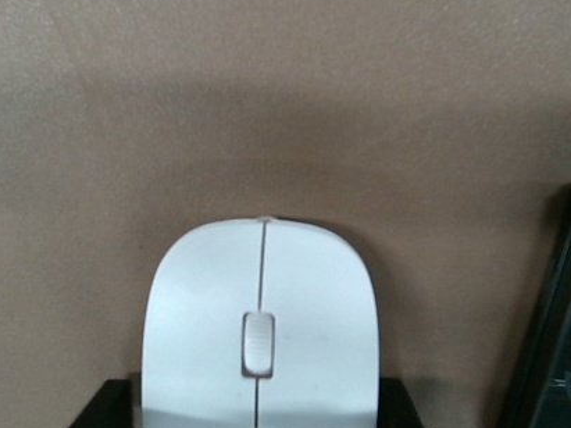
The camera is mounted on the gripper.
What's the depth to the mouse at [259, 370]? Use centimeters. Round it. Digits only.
12
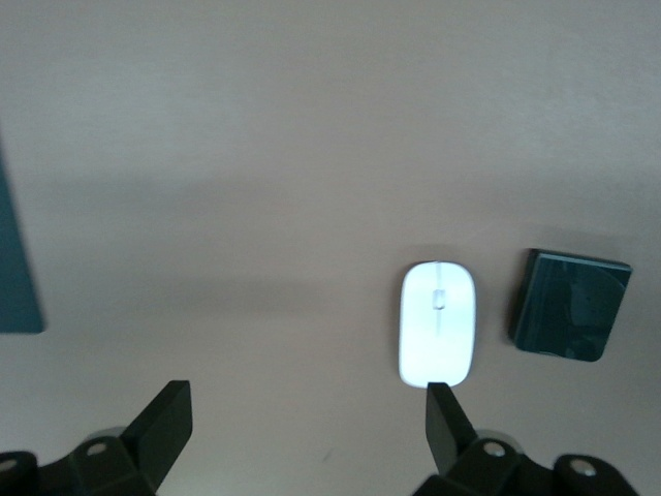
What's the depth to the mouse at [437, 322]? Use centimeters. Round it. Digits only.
31
